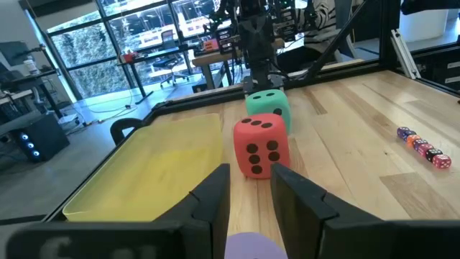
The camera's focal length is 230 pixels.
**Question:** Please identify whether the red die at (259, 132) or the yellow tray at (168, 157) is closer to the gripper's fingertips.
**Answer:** The red die

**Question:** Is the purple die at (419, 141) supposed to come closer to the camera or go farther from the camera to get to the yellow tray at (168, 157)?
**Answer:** Farther

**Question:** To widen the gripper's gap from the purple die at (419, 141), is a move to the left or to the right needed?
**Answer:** Left

